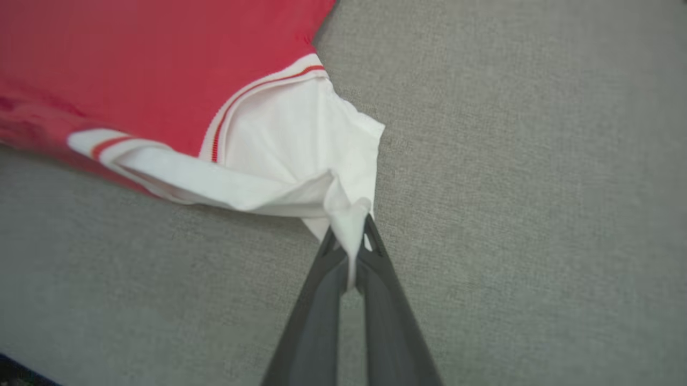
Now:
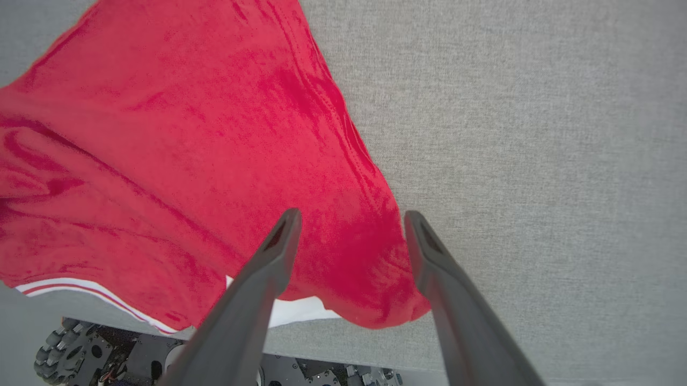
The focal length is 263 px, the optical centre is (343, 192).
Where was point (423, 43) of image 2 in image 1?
[445, 107]
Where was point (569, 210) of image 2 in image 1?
[585, 305]
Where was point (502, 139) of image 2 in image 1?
[515, 210]
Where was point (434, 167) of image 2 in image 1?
[443, 223]
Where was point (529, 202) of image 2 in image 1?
[543, 286]
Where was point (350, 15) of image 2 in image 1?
[383, 70]
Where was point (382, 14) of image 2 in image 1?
[412, 76]
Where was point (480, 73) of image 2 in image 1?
[496, 144]
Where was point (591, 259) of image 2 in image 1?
[611, 372]
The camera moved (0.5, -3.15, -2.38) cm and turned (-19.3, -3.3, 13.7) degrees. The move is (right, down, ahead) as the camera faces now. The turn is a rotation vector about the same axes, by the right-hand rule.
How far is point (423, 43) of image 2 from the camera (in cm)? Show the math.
In image 1: (445, 107)
Lens distortion: small
Corrected for the turn = (445, 107) rotated by (19.3, 3.3, -13.7) degrees = (446, -43)
Shift in y = -43 - 43 = -86 px
Pixels from centre = -43 - 192 = -235 px
Depth = (focal length · move down - pixels from centre · move ahead) / shift = (263 · (-3.15) - (-235) · (-2.38)) / (-86) = (-828.45 - 559.3) / (-86) = -1387.75 / (-86) = 16.1 cm
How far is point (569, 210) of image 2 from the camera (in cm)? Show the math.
In image 1: (585, 305)
Lens distortion: too large to triangulate
Depth by eye ≈ 16.6 cm
